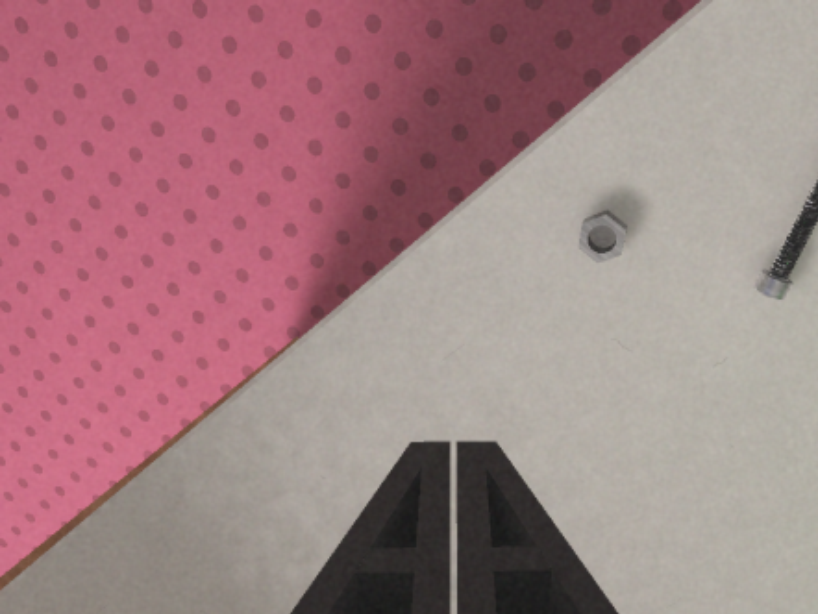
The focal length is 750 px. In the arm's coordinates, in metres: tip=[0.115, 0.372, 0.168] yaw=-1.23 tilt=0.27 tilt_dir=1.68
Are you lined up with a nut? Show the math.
Nut: at (596, 250)
Spot straight below the gripper: (575, 227)
Error right in the picture ≈ 0.007 m
Error up in the picture ≈ -0.006 m
Picture right, in the arm's axes = (cos(yaw), sin(yaw)) = (cos(-1.23), sin(-1.23)) = (0.334, -0.942)
Picture up, in the arm's axes = (-sin(yaw), cos(yaw)) = (0.942, 0.334)
Move = error right × picture right + error up × picture up = 0.007 × (0.334, -0.942) + (-0.006) × (0.942, 0.334) = (-0.003, -0.009) m
Target = tip + move = (0.115, 0.372) + (-0.003, -0.009) = (0.112, 0.363) m
Distance to move = √((-0.003)² + (-0.009)²) = 0.009 m
Lined up (within 0.02 m)? 0.009 < 0.02, so yes
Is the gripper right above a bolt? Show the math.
Bolt: at (804, 224)
Spot straight below the gripper: (575, 227)
Error right in the picture ≈ 0.062 m
Error up in the picture ≈ 0.007 m
Picture right, in the arm's axes = (cos(yaw), sin(yaw)) = (cos(-1.23), sin(-1.23)) = (0.334, -0.942)
Picture up, in the arm's axes = (-sin(yaw), cos(yaw)) = (0.942, 0.334)
Move = error right × picture right + error up × picture up = 0.062 × (0.334, -0.942) + 0.007 × (0.942, 0.334) = (0.027, -0.056) m
Target = tip + move = (0.115, 0.372) + (0.027, -0.056) = (0.142, 0.316) m
Distance to move = √(0.027² + (-0.056)²) = 0.062 m
Lined up (within 0.02 m)? 0.062 ≥ 0.02, so no
